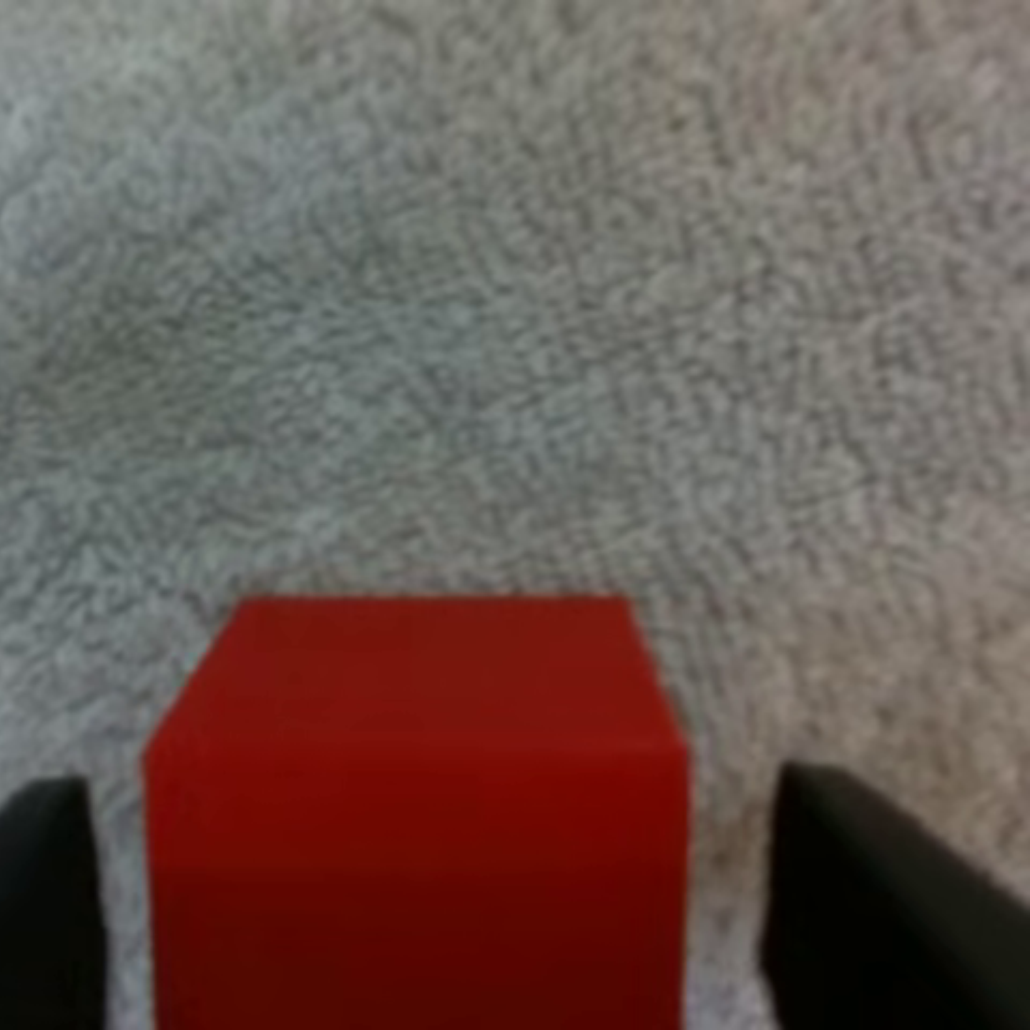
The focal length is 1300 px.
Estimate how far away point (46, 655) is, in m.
0.13
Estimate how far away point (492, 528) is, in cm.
13.0
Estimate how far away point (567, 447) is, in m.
0.13
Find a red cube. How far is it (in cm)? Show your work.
Position in the image: (417, 803)
Edges: (149, 814), (687, 814)
Apparent span = 687 - 149 = 538 px
Physical span ≈ 3.8 cm
Depth = focal length · physical span / apparent span = 1300 · 3.8 / 538 = 9.2 cm
